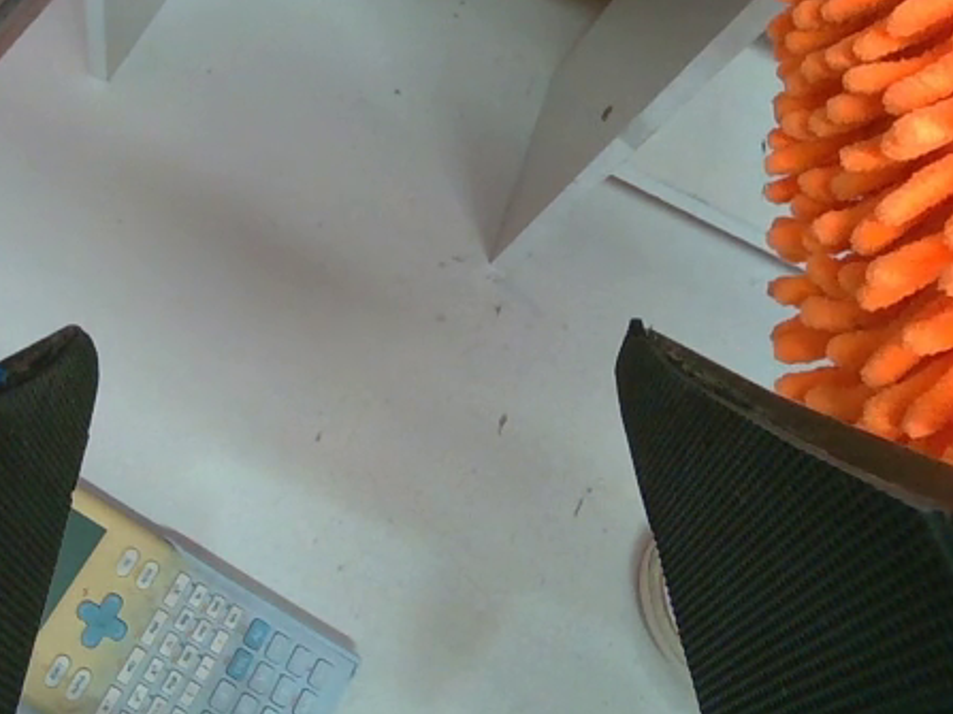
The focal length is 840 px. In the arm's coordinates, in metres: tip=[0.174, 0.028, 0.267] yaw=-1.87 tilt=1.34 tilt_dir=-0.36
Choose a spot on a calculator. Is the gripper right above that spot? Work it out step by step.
Calculator: pixel (167, 655)
Spot straight below the gripper: (209, 533)
Error right in the picture ≈ -0.015 m
Error up in the picture ≈ -0.050 m
Picture right, in the arm's axes = (cos(yaw), sin(yaw)) = (cos(-1.87), sin(-1.87)) = (-0.295, -0.956)
Picture up, in the arm's axes = (-sin(yaw), cos(yaw)) = (0.956, -0.295)
Move = error right × picture right + error up × picture up = -0.015 × (-0.295, -0.956) + (-0.050) × (0.956, -0.295) = (-0.043, 0.029) m
New position = tip + move = (0.174, 0.028) + (-0.043, 0.029) = (0.131, 0.057) m
Distance to move = √((-0.043)² + 0.029²) = 0.052 m
Lined up (within 0.02 m)? 0.052 ≥ 0.02, so no
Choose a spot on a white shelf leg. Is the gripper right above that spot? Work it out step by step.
White shelf leg: pixel (693, 5)
Spot straight below the gripper: (209, 533)
Error right in the picture ≈ 0.157 m
Error up in the picture ≈ 0.182 m
Picture right, in the arm's axes = (cos(yaw), sin(yaw)) = (cos(-1.87), sin(-1.87)) = (-0.295, -0.956)
Picture up, in the arm's axes = (-sin(yaw), cos(yaw)) = (0.956, -0.295)
Move = error right × picture right + error up × picture up = 0.157 × (-0.295, -0.956) + 0.182 × (0.956, -0.295) = (0.128, -0.204) m
New position = tip + move = (0.174, 0.028) + (0.128, -0.204) = (0.302, -0.176) m
Distance to move = √(0.128² + (-0.204)²) = 0.241 m
Lined up (within 0.02 m)? 0.241 ≥ 0.02, so no
